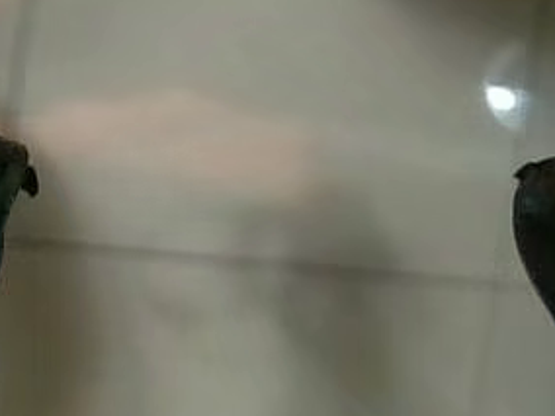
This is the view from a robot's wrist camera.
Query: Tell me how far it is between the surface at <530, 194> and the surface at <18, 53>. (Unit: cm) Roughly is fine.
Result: 56 centimeters or so.
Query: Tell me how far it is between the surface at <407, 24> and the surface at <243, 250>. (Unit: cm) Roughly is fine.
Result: 29 centimeters or so.
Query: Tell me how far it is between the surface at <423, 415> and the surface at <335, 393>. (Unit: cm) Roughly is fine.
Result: 10 centimeters or so.
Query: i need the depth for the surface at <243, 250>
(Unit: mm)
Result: Close to 753 millimeters.
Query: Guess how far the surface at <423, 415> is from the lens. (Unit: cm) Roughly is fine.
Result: It's about 88 centimeters away.
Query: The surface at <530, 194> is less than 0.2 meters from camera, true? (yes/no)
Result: Yes
